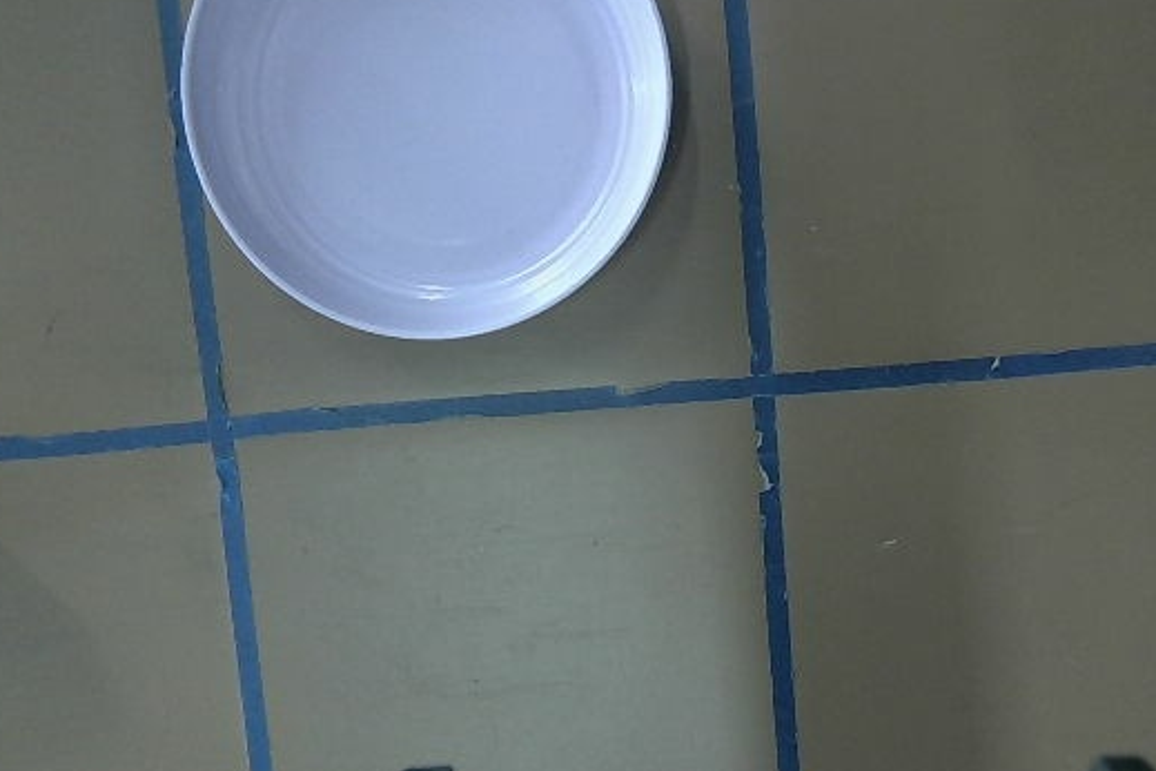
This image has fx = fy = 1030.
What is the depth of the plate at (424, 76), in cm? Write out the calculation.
Real size ≈ 20.0 cm
Edges: (183, 108), (669, 108)
Size in the image = 669 − 183 = 486 px
Distance = focal length × real size / size in the image = 1030 × 20.0 / 486 = 42.4 cm
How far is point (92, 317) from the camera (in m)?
0.46
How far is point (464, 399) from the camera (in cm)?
45.9
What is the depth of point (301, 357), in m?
0.46
